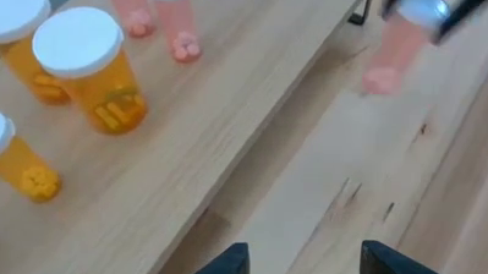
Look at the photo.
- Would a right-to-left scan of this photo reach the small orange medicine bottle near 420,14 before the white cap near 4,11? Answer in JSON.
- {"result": "yes"}
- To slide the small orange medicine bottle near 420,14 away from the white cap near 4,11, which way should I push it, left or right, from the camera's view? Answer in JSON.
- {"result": "right"}
